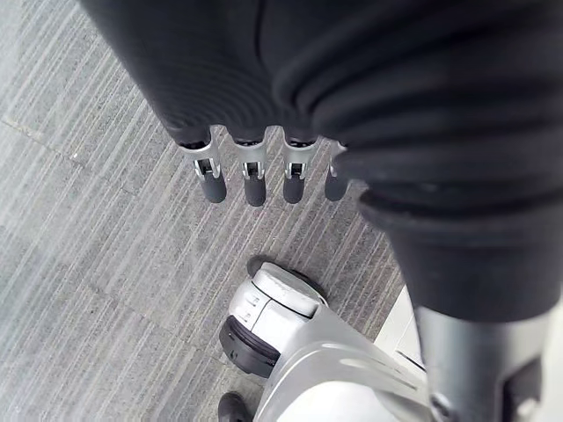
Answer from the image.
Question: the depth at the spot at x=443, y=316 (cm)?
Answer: 7.8cm.

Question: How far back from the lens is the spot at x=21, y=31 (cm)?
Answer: 67.2cm.

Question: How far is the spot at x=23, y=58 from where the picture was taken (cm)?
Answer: 66.2cm.

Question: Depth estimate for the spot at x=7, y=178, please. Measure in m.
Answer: 0.632m.

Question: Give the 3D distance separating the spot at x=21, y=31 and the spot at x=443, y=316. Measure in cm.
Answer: 108.7cm.

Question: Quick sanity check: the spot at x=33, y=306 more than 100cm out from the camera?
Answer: No.

